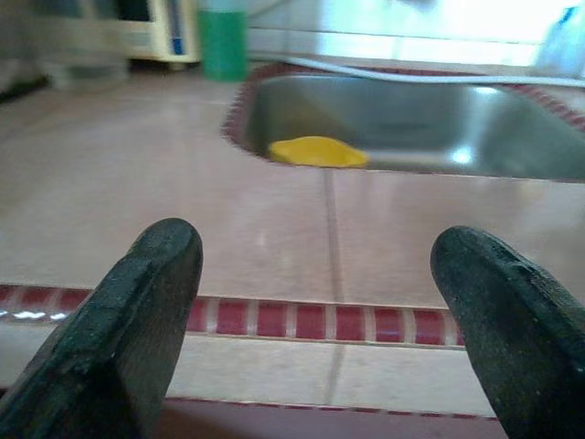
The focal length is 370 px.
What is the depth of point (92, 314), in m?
0.062
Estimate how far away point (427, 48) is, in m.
0.623
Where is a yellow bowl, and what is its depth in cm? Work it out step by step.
Pixel: (312, 150)
Edges: (269, 148), (365, 153)
Apparent size = sqrt((365 - 269)^2 + (153 - 148)^2) = 96 px
True size: about 14.7 cm
Depth = focal length * true size / apparent size = 370 * 14.7 / 96 = 56.7 cm
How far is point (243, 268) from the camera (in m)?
0.203
